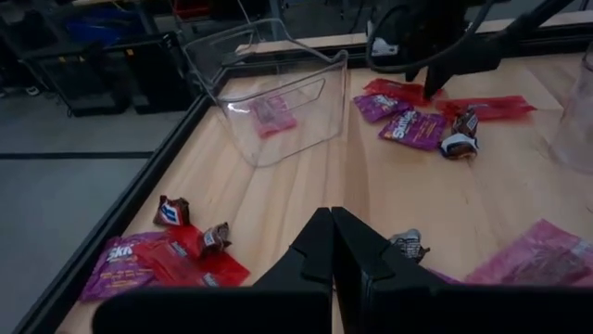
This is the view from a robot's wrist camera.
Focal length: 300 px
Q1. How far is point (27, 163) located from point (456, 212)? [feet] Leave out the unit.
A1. 8.9

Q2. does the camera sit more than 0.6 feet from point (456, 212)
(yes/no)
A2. Yes

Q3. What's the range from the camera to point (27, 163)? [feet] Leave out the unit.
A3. 6.8

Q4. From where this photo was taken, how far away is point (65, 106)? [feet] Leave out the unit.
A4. 8.9

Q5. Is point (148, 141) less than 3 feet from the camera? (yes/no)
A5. No

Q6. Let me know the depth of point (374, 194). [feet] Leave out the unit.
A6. 1.1

